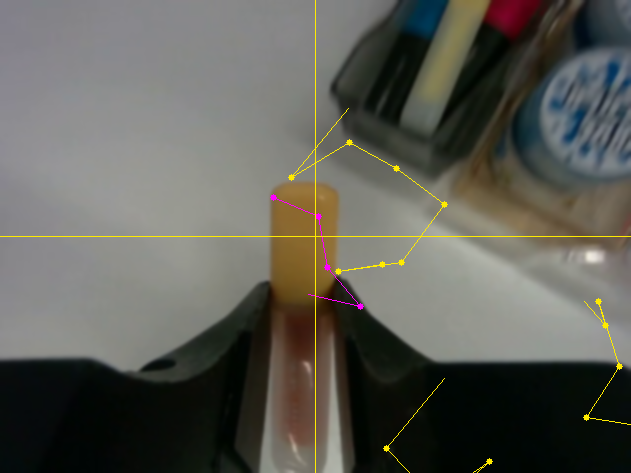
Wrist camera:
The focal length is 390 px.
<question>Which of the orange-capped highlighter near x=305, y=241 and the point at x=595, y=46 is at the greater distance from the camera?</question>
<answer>The point at x=595, y=46</answer>
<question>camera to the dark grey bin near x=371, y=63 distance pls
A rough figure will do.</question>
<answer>22 centimetres</answer>
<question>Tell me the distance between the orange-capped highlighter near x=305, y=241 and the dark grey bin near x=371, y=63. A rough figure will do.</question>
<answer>14 centimetres</answer>
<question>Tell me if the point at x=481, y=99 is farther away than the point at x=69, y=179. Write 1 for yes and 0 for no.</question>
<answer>0</answer>
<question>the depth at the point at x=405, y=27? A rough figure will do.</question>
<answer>24 centimetres</answer>
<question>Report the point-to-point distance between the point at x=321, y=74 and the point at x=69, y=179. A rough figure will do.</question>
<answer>20 centimetres</answer>
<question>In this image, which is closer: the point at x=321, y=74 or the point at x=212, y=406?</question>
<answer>The point at x=212, y=406</answer>
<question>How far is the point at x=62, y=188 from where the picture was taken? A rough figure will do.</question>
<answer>28 centimetres</answer>
